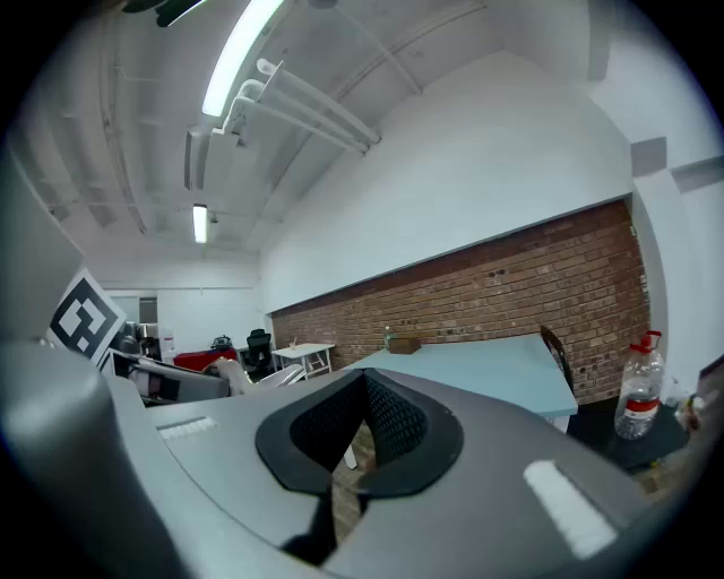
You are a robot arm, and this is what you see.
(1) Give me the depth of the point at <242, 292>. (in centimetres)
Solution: It's 366.2 cm away.
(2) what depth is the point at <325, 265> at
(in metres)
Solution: It's roughly 2.023 m from the lens.
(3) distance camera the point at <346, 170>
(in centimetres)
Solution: It's roughly 174.5 cm from the lens.
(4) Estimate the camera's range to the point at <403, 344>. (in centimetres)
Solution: Roughly 118.7 cm.
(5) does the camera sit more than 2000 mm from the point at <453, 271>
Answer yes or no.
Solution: No
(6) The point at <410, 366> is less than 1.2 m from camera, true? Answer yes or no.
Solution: Yes
